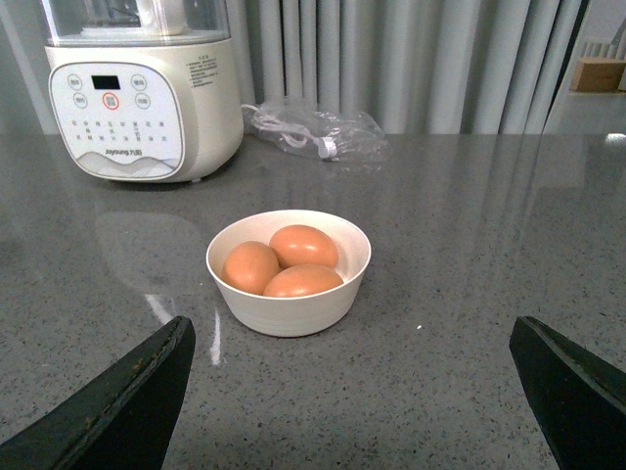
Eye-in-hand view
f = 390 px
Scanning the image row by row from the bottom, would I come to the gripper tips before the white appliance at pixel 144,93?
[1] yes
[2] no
[1] yes
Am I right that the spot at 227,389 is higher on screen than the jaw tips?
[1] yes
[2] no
[2] no
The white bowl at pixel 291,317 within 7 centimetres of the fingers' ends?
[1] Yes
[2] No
[2] No
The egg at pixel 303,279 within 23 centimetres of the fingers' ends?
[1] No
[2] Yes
[2] Yes
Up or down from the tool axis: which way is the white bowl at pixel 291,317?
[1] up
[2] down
[2] down
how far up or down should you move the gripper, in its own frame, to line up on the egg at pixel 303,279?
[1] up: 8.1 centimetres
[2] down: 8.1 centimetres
[2] down: 8.1 centimetres
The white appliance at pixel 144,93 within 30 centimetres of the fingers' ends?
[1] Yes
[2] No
[2] No
